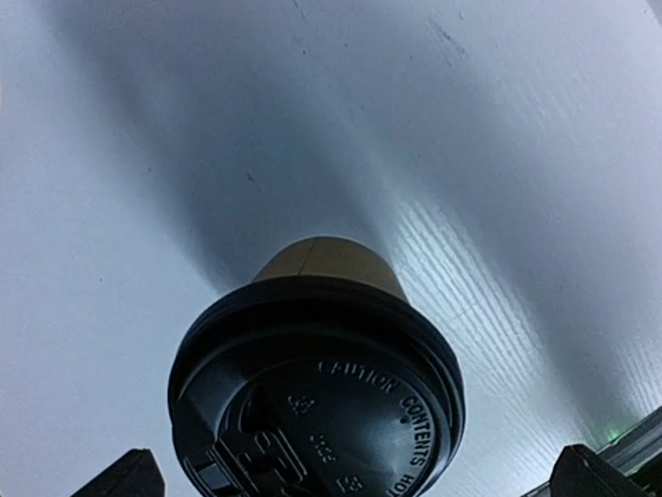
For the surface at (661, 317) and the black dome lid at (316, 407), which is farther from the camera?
The surface at (661, 317).

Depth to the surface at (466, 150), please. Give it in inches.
7.5 inches.

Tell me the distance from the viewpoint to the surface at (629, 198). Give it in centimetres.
19.3 centimetres.

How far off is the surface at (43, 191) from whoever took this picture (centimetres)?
20.9 centimetres.

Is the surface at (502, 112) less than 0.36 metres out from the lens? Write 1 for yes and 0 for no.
1

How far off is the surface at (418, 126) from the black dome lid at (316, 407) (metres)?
0.124 metres.

